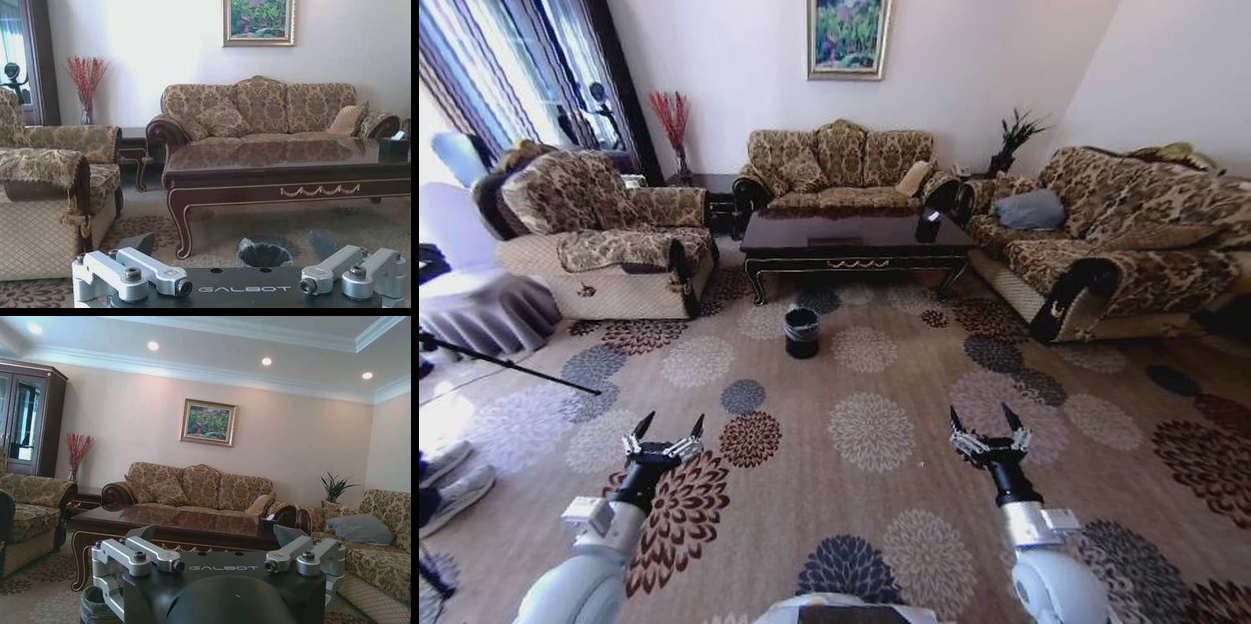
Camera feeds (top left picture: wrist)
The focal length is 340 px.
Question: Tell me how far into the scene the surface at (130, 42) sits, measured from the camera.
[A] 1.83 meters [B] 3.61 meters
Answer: B

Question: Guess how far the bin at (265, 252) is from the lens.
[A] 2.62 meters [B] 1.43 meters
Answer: B

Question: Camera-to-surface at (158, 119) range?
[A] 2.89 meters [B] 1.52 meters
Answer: A

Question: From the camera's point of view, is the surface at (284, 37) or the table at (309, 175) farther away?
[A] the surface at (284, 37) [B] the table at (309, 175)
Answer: A

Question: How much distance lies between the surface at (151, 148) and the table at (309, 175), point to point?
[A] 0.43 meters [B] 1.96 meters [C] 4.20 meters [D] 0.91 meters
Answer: B

